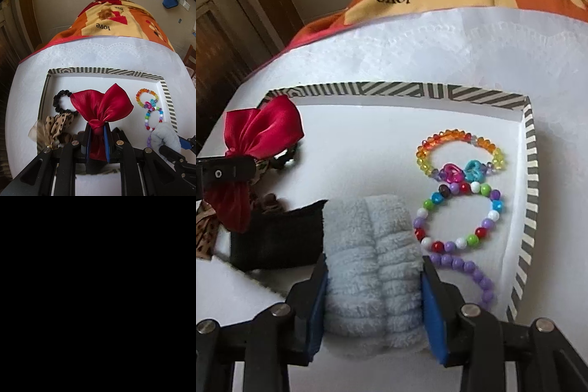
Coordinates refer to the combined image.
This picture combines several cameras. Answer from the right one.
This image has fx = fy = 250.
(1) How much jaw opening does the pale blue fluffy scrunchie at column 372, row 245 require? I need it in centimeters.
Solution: 4.0 centimeters
